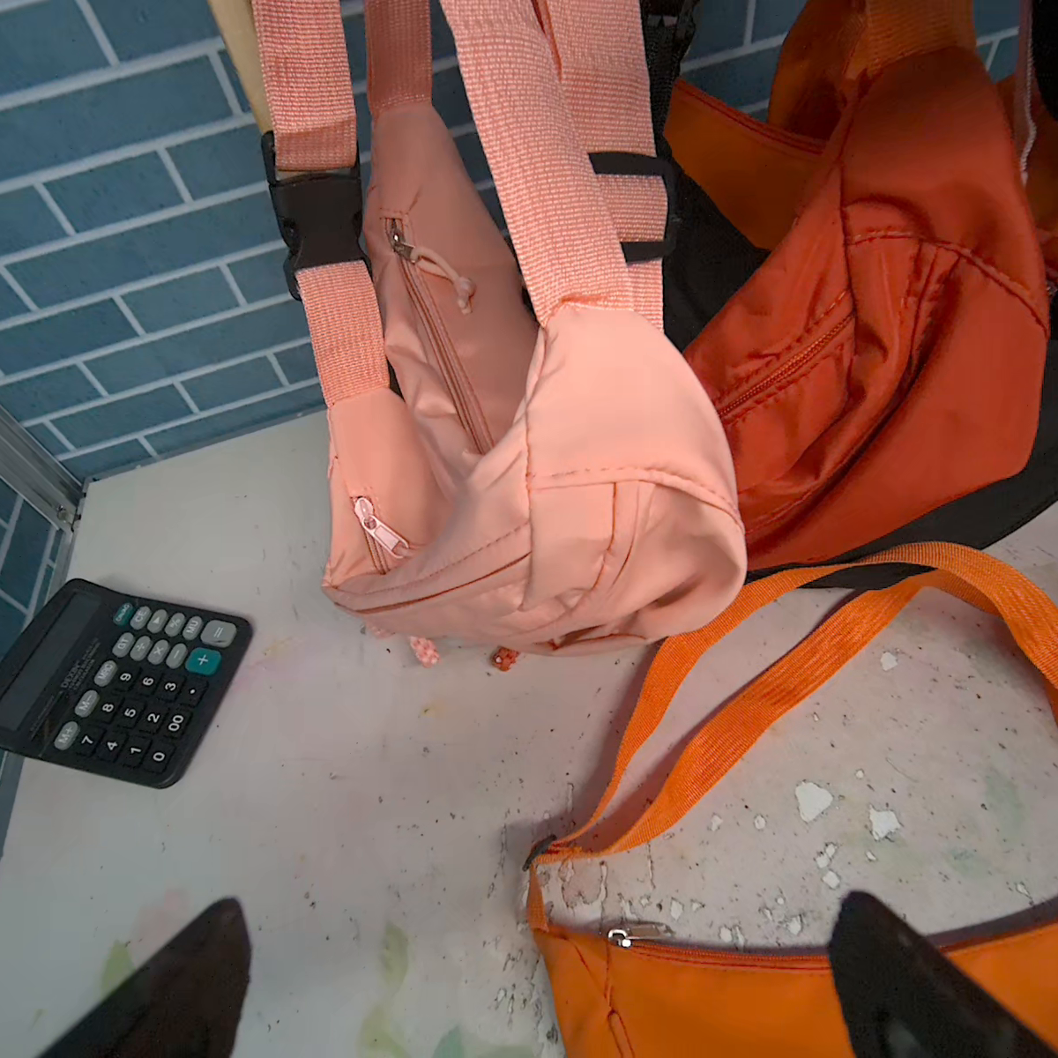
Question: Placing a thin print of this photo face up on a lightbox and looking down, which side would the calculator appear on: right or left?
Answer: Left.

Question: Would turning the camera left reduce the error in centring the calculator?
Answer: Yes.

